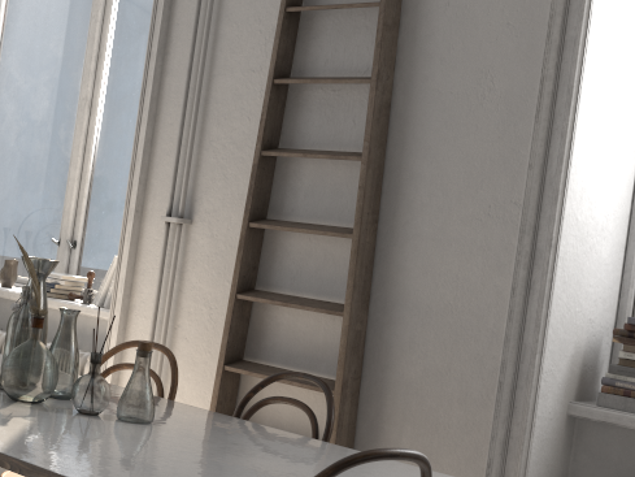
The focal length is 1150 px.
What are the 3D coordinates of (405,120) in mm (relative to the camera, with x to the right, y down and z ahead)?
(286, -388, 3841)

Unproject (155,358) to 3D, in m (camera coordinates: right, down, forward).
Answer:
(-0.63, 0.46, 4.42)

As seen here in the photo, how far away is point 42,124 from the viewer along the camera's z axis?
5.78m

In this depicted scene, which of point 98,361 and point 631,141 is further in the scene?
point 631,141

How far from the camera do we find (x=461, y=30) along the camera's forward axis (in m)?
3.75

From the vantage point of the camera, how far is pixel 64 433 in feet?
8.74

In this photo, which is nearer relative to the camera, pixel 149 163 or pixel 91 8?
pixel 149 163

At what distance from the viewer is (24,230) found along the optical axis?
19.0ft

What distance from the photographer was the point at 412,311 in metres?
3.75

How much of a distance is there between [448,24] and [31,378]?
177 cm

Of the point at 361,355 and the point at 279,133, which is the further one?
the point at 279,133

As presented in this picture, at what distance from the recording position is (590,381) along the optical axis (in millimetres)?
3733

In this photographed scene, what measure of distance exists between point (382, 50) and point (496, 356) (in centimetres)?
106

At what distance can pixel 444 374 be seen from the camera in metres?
3.65

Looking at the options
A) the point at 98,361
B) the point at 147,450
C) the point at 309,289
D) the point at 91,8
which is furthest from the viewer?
the point at 91,8

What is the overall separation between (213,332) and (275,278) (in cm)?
35

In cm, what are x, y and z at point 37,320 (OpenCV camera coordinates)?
(-76, 22, 305)

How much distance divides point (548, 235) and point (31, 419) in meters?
1.61

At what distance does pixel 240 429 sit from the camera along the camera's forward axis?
3165 millimetres

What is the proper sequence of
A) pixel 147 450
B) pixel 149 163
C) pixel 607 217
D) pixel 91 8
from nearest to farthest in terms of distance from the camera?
pixel 147 450
pixel 607 217
pixel 149 163
pixel 91 8

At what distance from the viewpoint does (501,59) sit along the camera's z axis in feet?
12.0

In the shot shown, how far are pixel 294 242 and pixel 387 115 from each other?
56cm

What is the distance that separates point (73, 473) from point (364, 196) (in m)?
1.77
